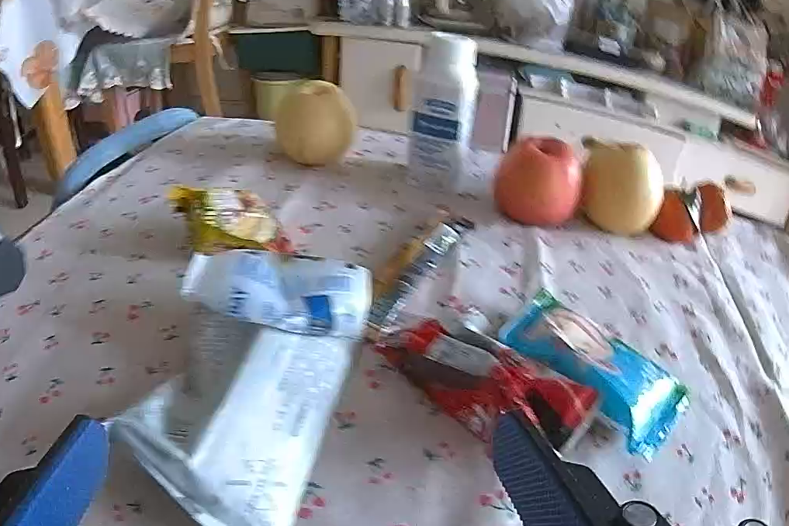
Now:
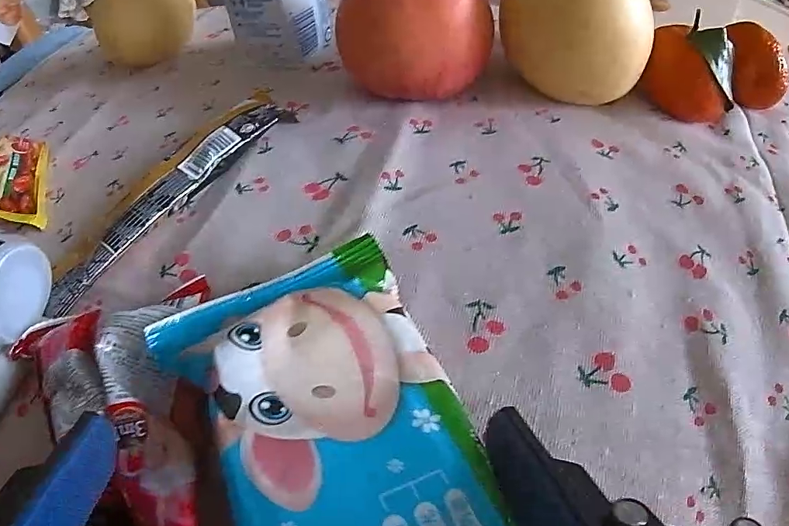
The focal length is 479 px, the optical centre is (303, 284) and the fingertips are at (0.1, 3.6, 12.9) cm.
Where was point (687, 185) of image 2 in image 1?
[679, 276]
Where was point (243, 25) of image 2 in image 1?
[422, 156]
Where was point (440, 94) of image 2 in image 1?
[555, 222]
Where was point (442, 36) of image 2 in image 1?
[565, 189]
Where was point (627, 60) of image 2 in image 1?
[650, 209]
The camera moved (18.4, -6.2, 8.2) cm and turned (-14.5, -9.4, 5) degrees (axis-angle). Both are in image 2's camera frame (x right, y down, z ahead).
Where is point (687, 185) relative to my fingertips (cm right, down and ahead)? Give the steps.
Match in image 1: (679, 276)
Lens distortion: too large to triangulate
Depth ≈ 15.3 cm
Right of the camera ≈ 16.5 cm
Down from the camera ≈ -4.2 cm
From the fingertips = (right, down, depth) - fingertips = (16.5, -4.2, 15.3) - (0.1, 3.6, 12.9) = (16.4, -7.8, 2.4) cm
Is that point where the fingertips would close? no
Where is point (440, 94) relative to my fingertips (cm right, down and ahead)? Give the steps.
Match in image 1: (555, 222)
Lens distortion: too large to triangulate
Depth ≈ 20.4 cm
Right of the camera ≈ 6.4 cm
Down from the camera ≈ -8.9 cm
From the fingertips = (right, down, depth) - fingertips = (6.4, -8.9, 20.4) - (0.1, 3.6, 12.9) = (6.3, -12.5, 7.5) cm
Is that point where the fingertips would close? no
